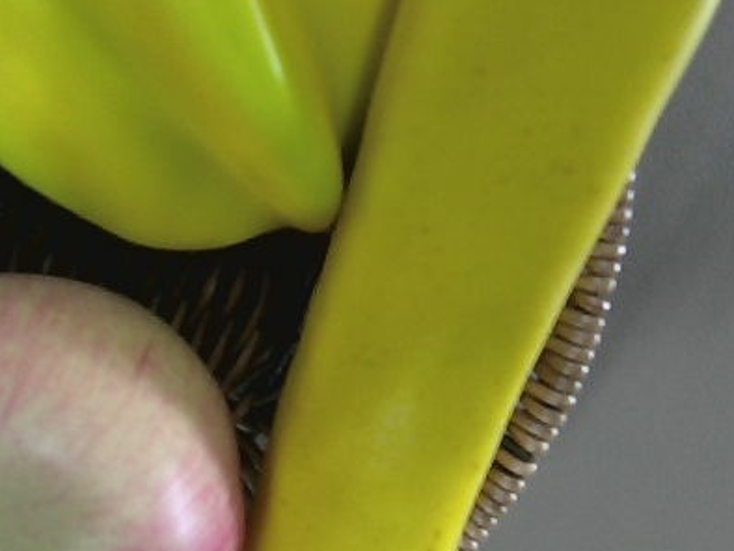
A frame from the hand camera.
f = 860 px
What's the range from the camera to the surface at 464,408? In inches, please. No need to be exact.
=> about 5 inches
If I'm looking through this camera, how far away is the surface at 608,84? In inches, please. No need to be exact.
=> about 4 inches
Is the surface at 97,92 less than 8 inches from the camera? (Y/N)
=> Y
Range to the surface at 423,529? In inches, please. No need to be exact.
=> about 5 inches
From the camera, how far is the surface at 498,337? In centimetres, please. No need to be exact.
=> about 12 centimetres
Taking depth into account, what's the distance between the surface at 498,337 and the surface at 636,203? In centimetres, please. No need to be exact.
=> about 9 centimetres
